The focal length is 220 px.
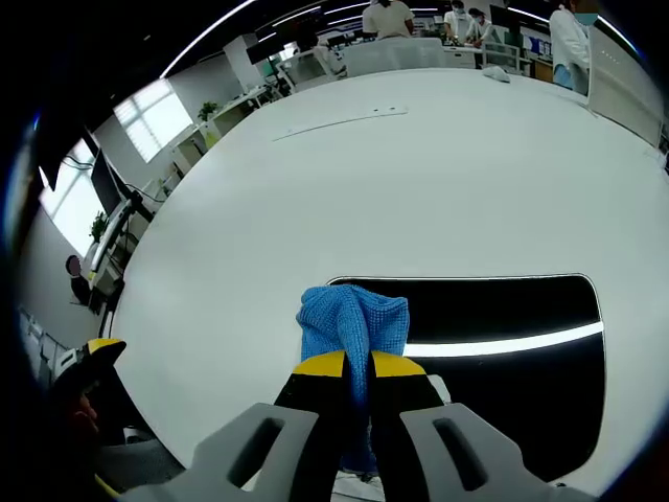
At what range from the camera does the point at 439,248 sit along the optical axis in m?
0.166

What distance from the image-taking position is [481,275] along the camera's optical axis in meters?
0.141

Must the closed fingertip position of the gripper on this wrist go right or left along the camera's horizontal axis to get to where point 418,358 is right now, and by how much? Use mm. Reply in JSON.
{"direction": "right", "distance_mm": 33}

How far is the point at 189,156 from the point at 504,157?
5.209 meters

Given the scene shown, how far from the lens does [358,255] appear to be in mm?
185

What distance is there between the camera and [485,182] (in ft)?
0.625

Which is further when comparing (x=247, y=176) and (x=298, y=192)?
(x=247, y=176)

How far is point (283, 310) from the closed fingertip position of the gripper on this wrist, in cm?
8.0

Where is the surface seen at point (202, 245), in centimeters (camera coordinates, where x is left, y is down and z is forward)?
(21.3, -1.3, 27.3)

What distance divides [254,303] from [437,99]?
19.30 inches

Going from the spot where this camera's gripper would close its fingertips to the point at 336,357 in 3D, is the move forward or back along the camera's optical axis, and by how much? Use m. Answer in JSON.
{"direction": "back", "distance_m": 0.030}

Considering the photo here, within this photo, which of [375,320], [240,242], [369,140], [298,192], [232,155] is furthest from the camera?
[232,155]

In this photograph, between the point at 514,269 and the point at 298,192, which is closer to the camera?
the point at 514,269

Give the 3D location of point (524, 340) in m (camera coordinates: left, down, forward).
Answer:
(-0.116, 0.056, 0.101)

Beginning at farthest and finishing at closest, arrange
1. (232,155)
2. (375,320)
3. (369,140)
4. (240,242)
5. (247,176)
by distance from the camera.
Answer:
(232,155) → (247,176) → (369,140) → (240,242) → (375,320)

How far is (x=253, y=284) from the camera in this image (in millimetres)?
200

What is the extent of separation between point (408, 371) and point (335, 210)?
176 mm

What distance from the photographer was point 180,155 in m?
3.295

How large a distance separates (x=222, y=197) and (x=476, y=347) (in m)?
0.414

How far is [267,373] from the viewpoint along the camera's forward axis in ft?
0.477

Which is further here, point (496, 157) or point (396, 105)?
point (396, 105)

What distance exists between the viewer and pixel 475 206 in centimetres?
17.8

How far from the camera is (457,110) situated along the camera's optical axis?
0.306m

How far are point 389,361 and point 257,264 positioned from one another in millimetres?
169

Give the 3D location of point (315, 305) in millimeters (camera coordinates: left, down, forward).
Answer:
(19, 31, 130)

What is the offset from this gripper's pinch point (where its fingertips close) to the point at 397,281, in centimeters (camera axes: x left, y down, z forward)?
(-2.5, -3.6, 2.7)

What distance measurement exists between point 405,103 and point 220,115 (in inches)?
156.19
